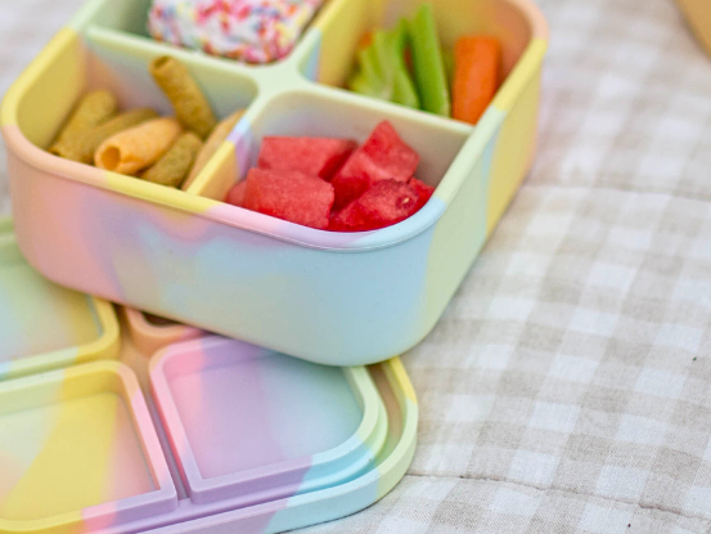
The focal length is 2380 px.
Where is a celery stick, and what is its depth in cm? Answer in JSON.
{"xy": [428, 63], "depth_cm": 76.5}
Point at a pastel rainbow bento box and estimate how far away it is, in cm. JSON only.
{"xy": [274, 99], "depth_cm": 74.3}
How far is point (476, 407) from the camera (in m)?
0.72
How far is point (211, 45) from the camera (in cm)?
76.2
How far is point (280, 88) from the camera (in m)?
0.75
